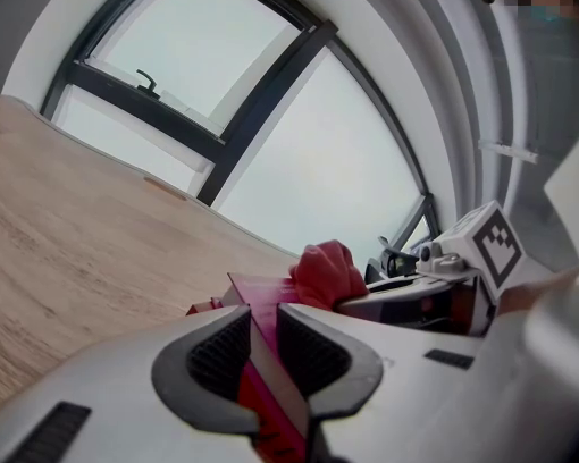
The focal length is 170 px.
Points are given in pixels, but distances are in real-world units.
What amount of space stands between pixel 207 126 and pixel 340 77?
0.796 metres

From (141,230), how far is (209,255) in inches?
4.25

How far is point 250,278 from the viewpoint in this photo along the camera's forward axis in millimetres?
138

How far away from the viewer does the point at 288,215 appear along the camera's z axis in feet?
3.240

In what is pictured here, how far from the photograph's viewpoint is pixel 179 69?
1.534 ft

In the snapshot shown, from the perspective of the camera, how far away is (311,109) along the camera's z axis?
2.596 ft

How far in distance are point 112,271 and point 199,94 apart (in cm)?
82.3

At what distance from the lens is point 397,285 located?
0.182 m

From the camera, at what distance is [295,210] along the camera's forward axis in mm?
991

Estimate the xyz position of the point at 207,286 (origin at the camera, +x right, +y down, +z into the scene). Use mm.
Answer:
(-99, 70, 191)

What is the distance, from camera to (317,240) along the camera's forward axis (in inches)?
45.08

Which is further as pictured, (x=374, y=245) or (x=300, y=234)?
(x=374, y=245)

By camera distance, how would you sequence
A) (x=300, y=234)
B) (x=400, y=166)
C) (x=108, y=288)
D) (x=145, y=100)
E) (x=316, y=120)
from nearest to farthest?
(x=108, y=288), (x=145, y=100), (x=316, y=120), (x=300, y=234), (x=400, y=166)

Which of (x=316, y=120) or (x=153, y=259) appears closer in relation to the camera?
(x=153, y=259)

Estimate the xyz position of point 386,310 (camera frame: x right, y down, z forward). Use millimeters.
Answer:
(85, 68, 136)

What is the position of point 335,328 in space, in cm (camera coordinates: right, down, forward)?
(2.1, 4.2, 7.0)

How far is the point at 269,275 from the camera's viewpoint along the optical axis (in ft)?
1.095

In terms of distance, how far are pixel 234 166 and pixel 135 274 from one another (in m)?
0.639

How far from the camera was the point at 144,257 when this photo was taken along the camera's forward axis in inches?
6.04

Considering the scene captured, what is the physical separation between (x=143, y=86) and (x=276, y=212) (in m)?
0.900

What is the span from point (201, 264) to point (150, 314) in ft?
0.364

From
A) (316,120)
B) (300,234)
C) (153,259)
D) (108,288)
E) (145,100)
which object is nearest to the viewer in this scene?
(108,288)

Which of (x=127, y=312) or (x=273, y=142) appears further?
(x=273, y=142)
